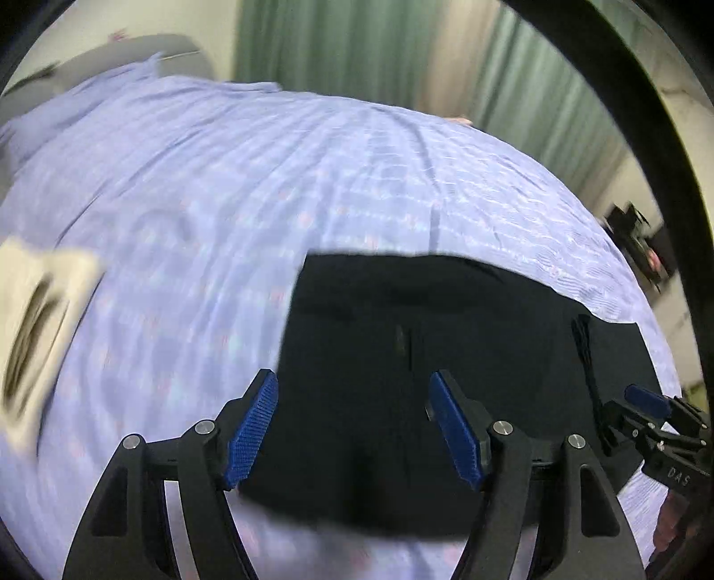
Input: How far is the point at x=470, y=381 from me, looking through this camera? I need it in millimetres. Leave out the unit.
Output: 187
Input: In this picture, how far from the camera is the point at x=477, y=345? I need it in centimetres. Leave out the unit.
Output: 20.7
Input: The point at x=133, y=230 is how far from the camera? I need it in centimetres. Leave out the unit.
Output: 22.8
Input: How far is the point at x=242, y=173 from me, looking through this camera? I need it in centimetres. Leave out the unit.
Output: 30.5
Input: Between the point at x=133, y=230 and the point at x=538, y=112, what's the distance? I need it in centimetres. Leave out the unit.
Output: 234.5
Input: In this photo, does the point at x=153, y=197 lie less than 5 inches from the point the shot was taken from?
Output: no
